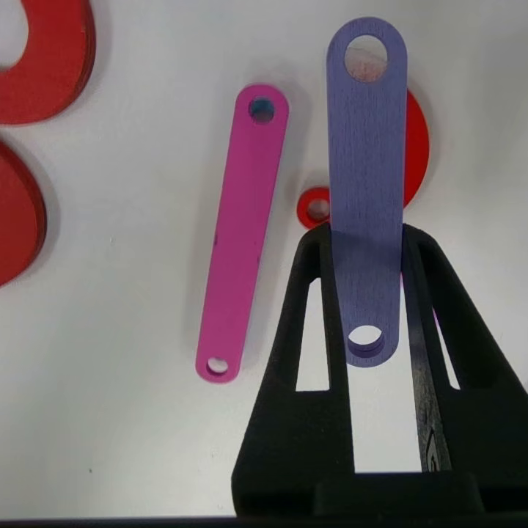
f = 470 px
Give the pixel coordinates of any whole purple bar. [366, 184]
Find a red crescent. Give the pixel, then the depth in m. [416, 147], 0.19 m
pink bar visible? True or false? True
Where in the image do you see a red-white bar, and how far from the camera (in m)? Not visible
